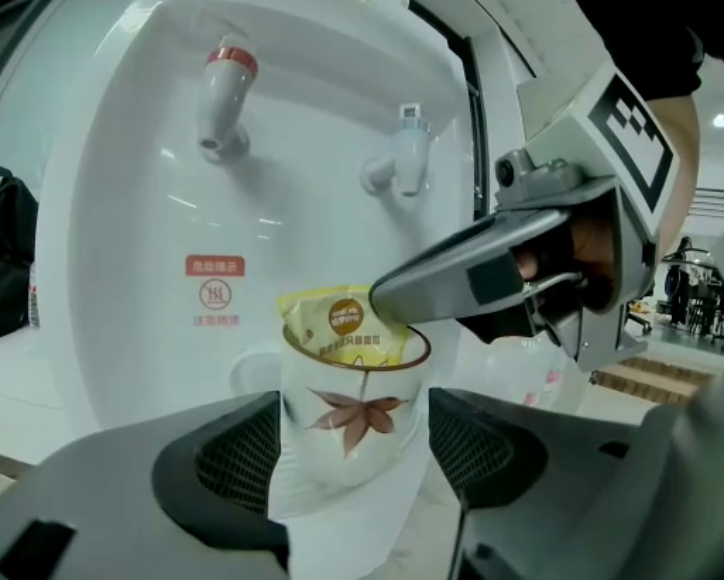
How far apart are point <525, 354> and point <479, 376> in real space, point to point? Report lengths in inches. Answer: Close to 8.5 in.
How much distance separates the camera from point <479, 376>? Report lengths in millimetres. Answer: It's about 461 mm away.
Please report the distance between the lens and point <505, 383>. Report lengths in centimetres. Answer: Its depth is about 46.1 cm.
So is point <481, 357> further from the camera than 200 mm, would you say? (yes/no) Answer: Yes.
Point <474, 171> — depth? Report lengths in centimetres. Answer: Estimated at 120.5 cm.
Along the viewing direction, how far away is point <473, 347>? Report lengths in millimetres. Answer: It's roughly 490 mm from the lens.
